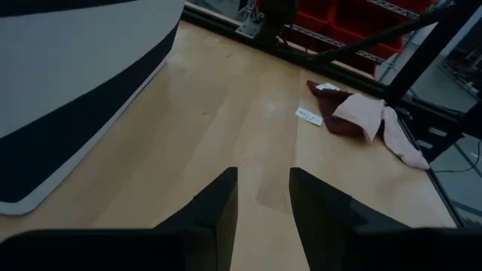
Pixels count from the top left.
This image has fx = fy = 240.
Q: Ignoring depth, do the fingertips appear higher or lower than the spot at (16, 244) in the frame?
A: higher
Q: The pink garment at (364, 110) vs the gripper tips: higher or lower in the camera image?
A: higher
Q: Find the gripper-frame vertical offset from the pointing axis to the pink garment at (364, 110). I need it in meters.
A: down: 0.049 m
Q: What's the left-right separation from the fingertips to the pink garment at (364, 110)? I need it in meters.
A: right: 0.210 m
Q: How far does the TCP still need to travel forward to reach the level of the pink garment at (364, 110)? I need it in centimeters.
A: around 33.9 cm
